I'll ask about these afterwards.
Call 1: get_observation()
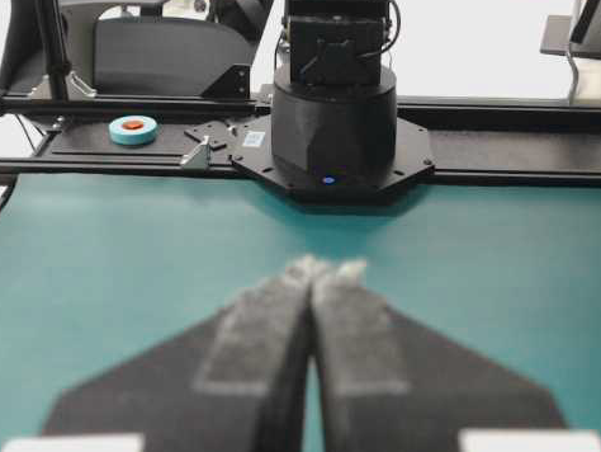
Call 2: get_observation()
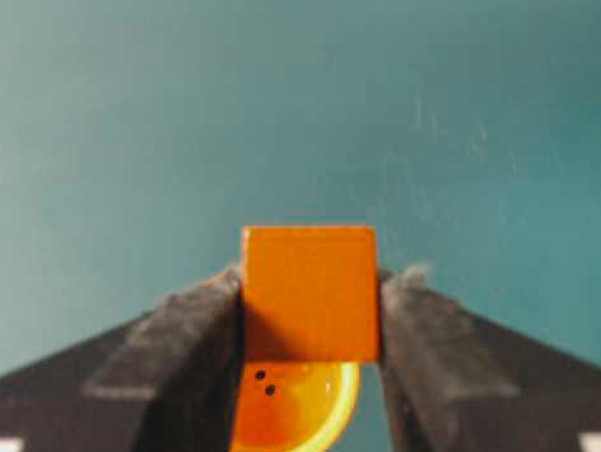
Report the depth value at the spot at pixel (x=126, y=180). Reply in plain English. By my estimate, the spot at pixel (x=126, y=180) is 0.305 metres from the camera.
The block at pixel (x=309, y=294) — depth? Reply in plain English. Relative to the camera, the block at pixel (x=309, y=294) sits at a depth of 0.140 metres.
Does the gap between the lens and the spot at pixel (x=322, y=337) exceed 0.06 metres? Yes
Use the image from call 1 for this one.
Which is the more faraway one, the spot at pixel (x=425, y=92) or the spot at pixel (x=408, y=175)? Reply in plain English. Comparing the spot at pixel (x=425, y=92) with the spot at pixel (x=408, y=175), the object at greater depth is the spot at pixel (x=425, y=92).
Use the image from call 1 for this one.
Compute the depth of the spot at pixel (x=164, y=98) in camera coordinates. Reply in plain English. The distance from the camera to the spot at pixel (x=164, y=98) is 0.957 metres.
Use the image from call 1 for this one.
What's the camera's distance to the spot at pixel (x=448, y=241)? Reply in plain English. The camera is separated from the spot at pixel (x=448, y=241) by 0.718 metres.
